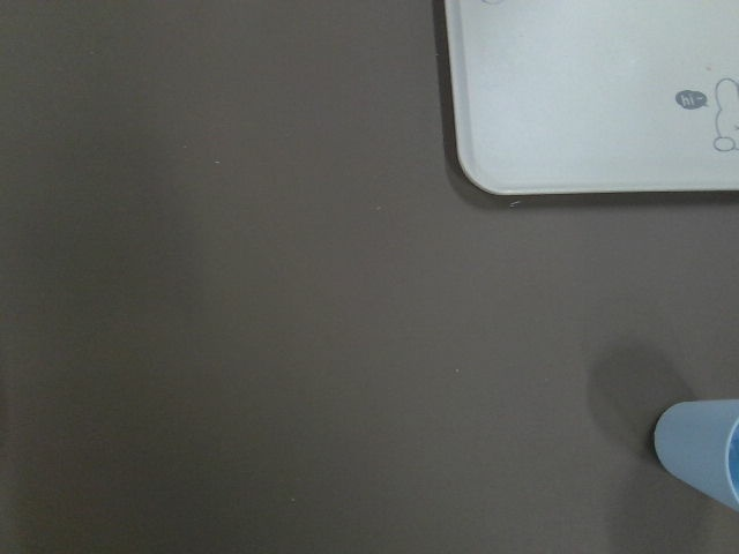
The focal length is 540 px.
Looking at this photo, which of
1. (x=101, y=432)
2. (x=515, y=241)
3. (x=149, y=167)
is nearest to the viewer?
(x=101, y=432)

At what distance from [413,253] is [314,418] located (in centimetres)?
13.7

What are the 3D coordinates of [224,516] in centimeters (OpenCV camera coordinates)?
(-9.7, 15.8, 35.7)

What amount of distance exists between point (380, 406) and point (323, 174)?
172mm

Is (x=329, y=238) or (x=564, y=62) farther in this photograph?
(x=564, y=62)

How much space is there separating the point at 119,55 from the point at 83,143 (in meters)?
0.070

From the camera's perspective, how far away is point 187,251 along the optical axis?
1.228 ft

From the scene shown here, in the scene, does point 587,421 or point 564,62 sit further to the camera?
point 564,62

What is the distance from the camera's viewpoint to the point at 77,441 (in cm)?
35.2

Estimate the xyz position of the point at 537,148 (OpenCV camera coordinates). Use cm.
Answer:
(12.9, -10.1, 41.3)

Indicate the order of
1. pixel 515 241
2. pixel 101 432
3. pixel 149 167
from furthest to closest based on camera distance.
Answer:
pixel 515 241
pixel 149 167
pixel 101 432

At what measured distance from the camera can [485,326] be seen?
39.3 cm

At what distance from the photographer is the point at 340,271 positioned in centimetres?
38.5

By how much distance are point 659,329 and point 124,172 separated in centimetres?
41.1

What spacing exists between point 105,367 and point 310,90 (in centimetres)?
24.3

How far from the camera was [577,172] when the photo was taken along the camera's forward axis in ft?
1.361

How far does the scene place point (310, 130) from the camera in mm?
395

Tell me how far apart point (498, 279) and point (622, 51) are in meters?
0.219

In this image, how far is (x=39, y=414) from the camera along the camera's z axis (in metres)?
0.351

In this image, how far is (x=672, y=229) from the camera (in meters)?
0.420

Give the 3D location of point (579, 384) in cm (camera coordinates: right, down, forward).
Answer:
(15.5, 7.8, 39.6)

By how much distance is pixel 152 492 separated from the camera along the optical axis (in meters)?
0.353

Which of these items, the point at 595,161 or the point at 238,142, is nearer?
the point at 238,142
